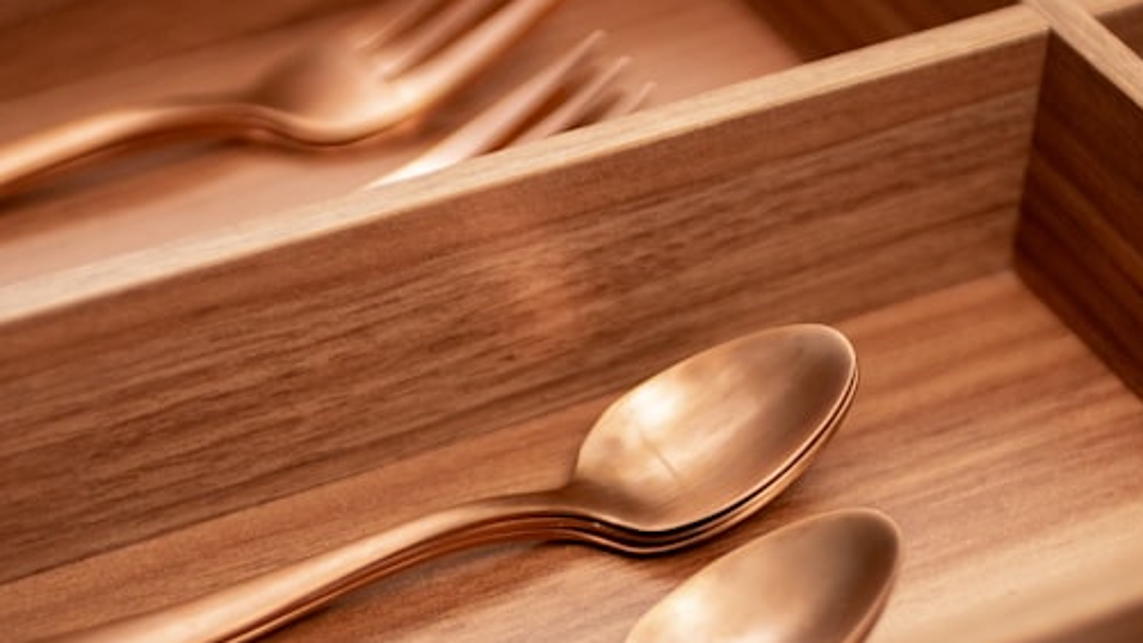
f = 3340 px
<question>Which lies at a shorter distance from the camera: pixel (x=925, y=452) or pixel (x=110, y=69)? Tell me briefly.</question>
<answer>Pixel (x=925, y=452) sits closer.</answer>
<question>What's the depth of the metal spoon head at (x=715, y=434) in this frame? Measure in m. Tell me briefly.</question>
<answer>0.507 m.</answer>
<question>What's the depth of the copper fork at (x=263, y=112) in this frame? Measure in m. Tell me briefly.</question>
<answer>Somewhere near 0.569 m.</answer>
<question>Please report the distance between the lens and pixel (x=566, y=197). Measure in m. Tell me briefly.</question>
<answer>It's 0.506 m away.</answer>
<question>So how far away from us is pixel (x=293, y=320) in this picture? Measure in m. Tell me briefly.</question>
<answer>0.495 m or so.</answer>
<question>Based on this photo, what's the distance between the metal spoon head at (x=715, y=434) and the copper fork at (x=263, y=112)? Measure in m. Tell me briefly.</question>
<answer>Estimated: 0.109 m.</answer>
